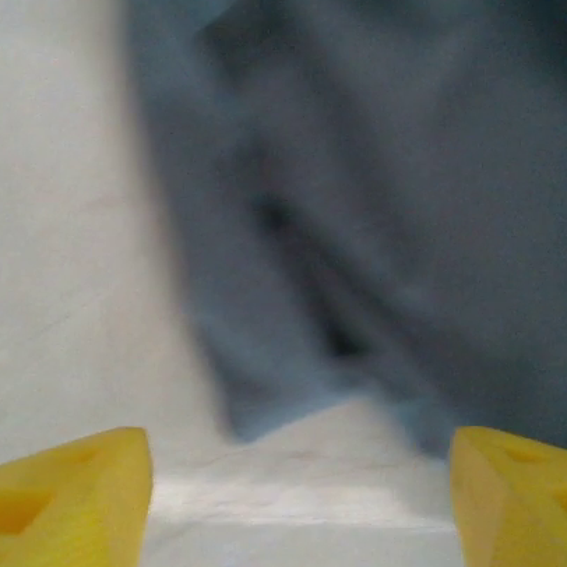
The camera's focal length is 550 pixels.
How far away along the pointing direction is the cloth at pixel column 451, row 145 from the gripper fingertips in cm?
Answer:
roughly 13.2 cm
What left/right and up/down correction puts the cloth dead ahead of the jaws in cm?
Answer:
5.7 cm to the right, 1.7 cm up
